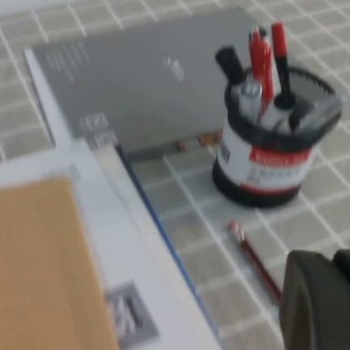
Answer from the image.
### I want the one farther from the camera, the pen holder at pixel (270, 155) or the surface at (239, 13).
surface at (239, 13)

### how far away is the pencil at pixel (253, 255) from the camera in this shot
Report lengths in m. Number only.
0.403

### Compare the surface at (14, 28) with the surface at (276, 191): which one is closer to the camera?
surface at (276, 191)

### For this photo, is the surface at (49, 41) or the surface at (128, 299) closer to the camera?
surface at (128, 299)

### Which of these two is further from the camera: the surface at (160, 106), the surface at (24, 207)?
surface at (160, 106)

